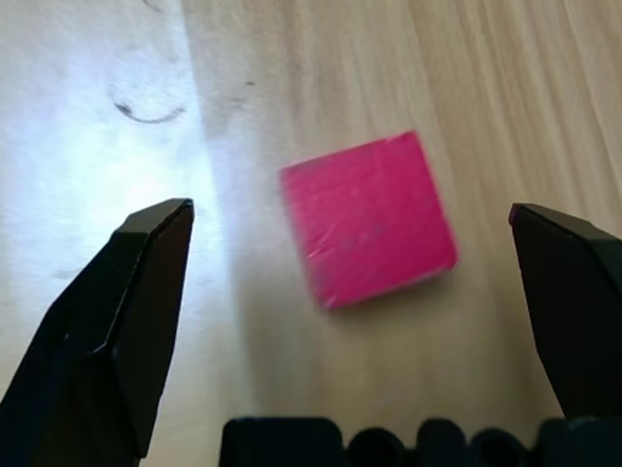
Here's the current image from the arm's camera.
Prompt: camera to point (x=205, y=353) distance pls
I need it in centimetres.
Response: 18.0

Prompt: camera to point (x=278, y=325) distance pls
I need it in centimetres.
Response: 18.2

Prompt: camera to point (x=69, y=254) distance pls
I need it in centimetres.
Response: 18.1

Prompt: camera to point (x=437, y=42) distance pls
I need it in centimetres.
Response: 19.8

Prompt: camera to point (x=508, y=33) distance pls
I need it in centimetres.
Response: 20.0

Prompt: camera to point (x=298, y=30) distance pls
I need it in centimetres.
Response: 19.4

